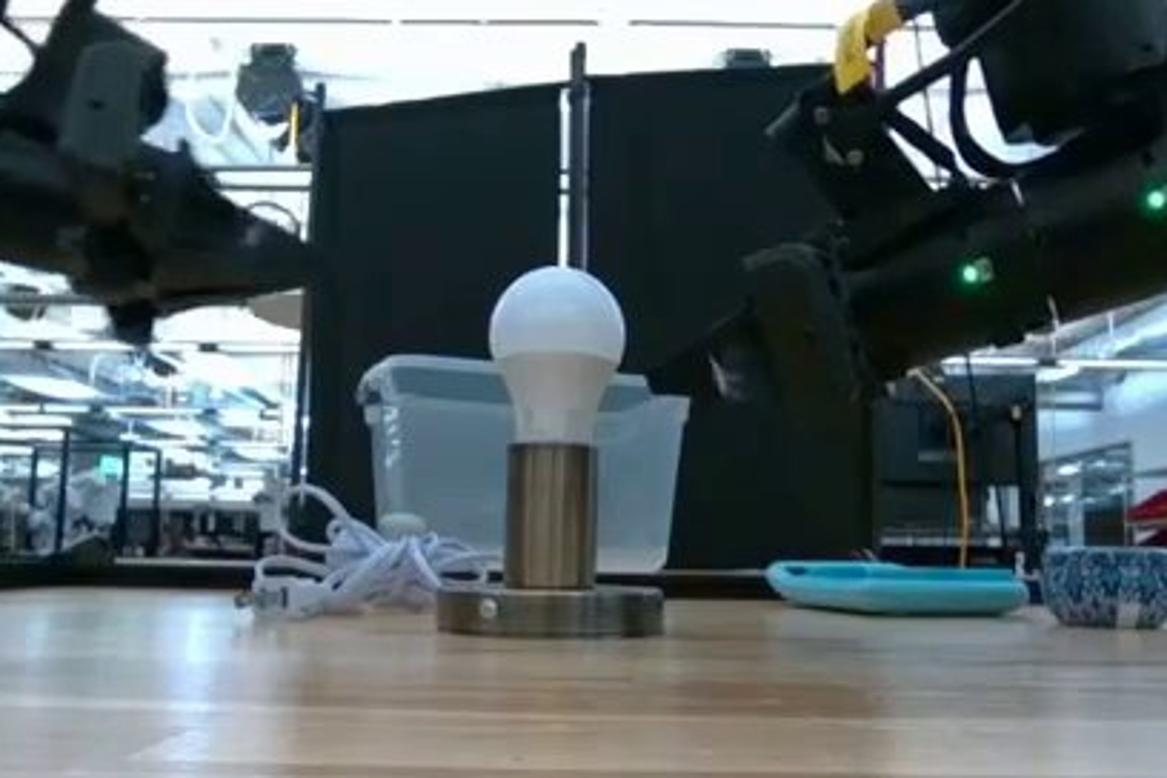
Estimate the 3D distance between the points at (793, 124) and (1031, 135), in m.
0.089
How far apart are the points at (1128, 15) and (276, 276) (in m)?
0.333
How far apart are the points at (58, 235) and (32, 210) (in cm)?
1.3
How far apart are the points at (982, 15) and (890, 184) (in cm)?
6.3
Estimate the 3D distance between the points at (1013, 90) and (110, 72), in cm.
30.6
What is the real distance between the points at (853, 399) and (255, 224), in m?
0.267
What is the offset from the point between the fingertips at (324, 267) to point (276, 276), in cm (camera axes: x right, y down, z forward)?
-1.7, 0.7, -1.6
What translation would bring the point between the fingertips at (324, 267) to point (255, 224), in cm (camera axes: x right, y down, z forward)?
-2.4, -1.4, -2.1
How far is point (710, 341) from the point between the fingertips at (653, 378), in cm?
3.8
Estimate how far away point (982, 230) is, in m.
0.318
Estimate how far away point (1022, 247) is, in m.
0.312
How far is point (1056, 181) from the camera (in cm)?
31.0
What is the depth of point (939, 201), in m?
0.323
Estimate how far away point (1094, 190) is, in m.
0.302
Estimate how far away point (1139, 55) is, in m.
0.295
